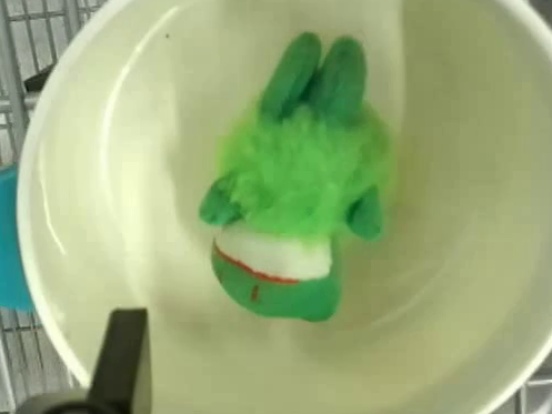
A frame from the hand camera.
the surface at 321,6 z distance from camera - 20.3 cm
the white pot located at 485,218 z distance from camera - 21.2 cm
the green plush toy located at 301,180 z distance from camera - 20.2 cm
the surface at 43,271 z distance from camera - 18.1 cm
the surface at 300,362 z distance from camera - 22.3 cm
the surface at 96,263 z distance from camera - 20.7 cm
